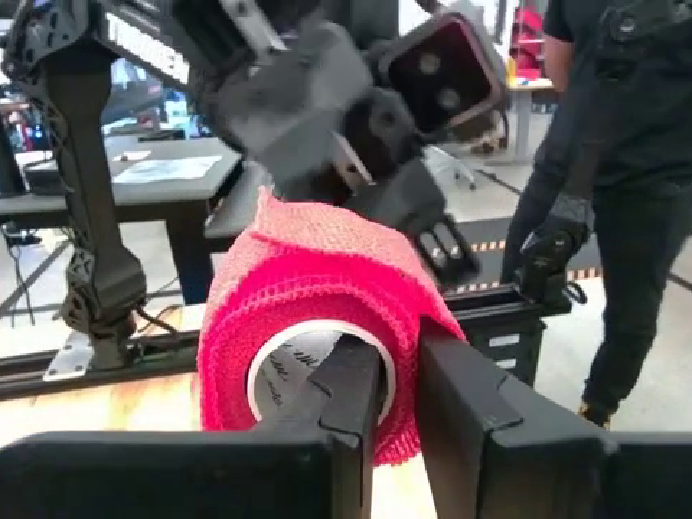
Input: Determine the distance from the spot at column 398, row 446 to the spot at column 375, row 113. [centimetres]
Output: A straight line from the spot at column 398, row 446 to the spot at column 375, row 113 would be 13.4 centimetres long.
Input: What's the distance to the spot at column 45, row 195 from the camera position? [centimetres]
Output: The spot at column 45, row 195 has a depth from the camera of 93.6 centimetres.
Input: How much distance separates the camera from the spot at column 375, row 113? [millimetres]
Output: The depth of the spot at column 375, row 113 is 188 millimetres.
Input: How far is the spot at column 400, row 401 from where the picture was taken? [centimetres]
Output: The camera sees the spot at column 400, row 401 at a depth of 9.3 centimetres.
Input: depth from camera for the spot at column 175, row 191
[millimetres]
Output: The camera sees the spot at column 175, row 191 at a depth of 925 millimetres.
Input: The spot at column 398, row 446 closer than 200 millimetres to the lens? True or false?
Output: true
